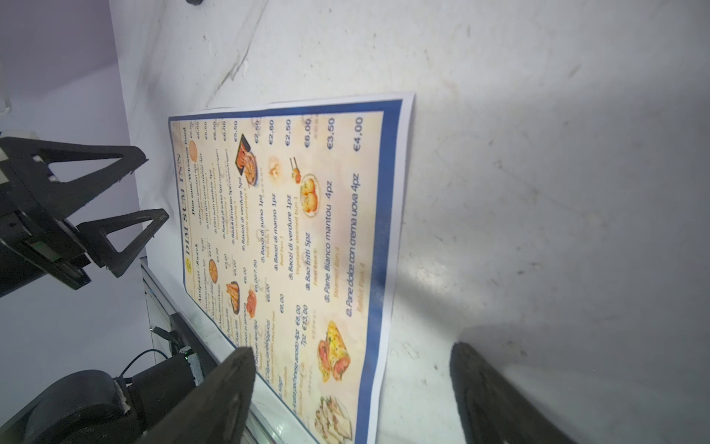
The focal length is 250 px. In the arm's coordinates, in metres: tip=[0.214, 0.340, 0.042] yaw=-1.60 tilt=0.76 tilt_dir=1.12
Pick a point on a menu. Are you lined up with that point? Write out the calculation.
Menu: pixel (289, 174)
Where the gripper would land if it went straight down: (392, 324)
Error right in the image ≈ -0.072 m
Error up in the image ≈ 0.063 m
Image right, in the arm's axes = (cos(yaw), sin(yaw)) = (cos(-1.60), sin(-1.60)) = (-0.029, -1.000)
Image up, in the arm's axes = (-sin(yaw), cos(yaw)) = (1.000, -0.029)
Move = error right × image right + error up × image up = -0.072 × (-0.029, -1.000) + 0.063 × (1.000, -0.029) = (0.065, 0.070) m
Target = tip + move = (0.214, 0.340) + (0.065, 0.070) = (0.279, 0.410) m
Length of the move = √(0.065² + 0.070²) = 0.096 m
Lined up (within 0.02 m)? 0.096 ≥ 0.02, so no
